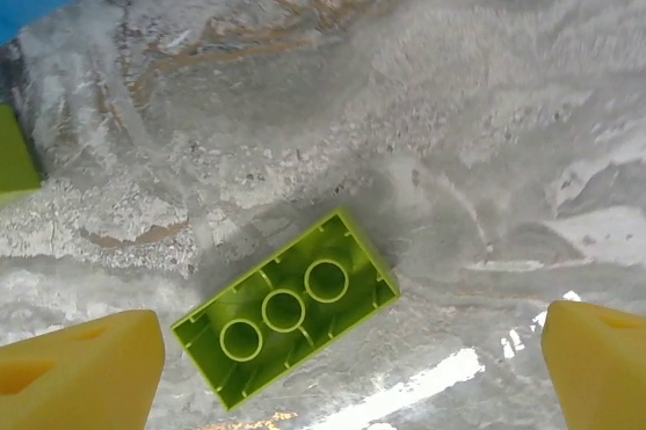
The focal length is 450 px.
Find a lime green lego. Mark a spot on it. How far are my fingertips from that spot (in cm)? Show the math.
Where the fingertips would meet: at (352, 327), depth ≈ 9.3 cm
Lime green lego: at (326, 282), depth ≈ 14.1 cm
Ahead = object depth - fingertip depth = 14.1 - 9.3 = 4.8 cm
Right of the fingertips ≈ -0.8 cm
Down from the fingertips ≈ 0.4 cm
Distance = sqrt(ahead^2 + right^2 + down^2) = sqrt(4.8^2 + (-0.8)^2 + 0.4^2) = 4.9 cm
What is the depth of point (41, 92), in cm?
16.1
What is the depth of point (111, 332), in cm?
7.9
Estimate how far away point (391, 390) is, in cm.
15.4
